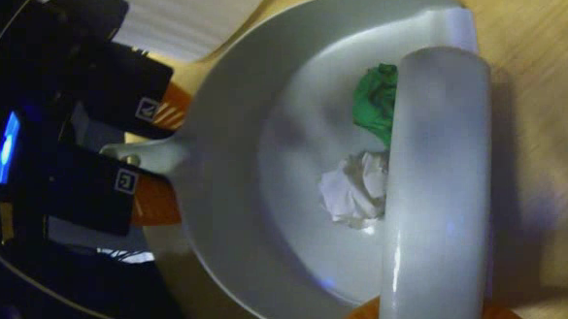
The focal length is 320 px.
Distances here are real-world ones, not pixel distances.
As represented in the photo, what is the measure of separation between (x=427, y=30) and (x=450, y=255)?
15.1 centimetres

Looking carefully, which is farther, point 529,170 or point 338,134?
point 338,134

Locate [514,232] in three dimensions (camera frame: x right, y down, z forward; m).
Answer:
(0.106, 0.039, 0.118)

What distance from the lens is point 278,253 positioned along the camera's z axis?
20.1 cm

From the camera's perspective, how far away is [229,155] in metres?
0.234

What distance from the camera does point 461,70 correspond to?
8.8 cm

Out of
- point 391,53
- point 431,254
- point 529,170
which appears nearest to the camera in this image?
point 431,254

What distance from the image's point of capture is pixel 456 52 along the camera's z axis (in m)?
0.089

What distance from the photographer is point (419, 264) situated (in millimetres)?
84

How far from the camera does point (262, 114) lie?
0.766 ft

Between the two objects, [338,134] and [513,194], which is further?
[338,134]

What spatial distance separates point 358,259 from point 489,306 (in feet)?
0.278

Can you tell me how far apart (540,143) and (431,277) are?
0.102 meters

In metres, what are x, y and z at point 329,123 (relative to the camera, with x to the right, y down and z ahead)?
(0.028, -0.025, 0.197)

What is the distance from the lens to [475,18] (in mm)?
155

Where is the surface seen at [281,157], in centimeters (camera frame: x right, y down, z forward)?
(-0.2, -0.2, 21.9)

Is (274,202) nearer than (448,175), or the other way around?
(448,175)

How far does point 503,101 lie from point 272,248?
0.565ft

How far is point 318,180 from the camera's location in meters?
0.195

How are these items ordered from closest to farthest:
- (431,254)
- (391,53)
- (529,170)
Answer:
(431,254) → (529,170) → (391,53)

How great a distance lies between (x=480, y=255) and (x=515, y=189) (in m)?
0.070

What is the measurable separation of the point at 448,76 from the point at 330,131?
0.360 ft

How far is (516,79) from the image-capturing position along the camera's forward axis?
13.3cm
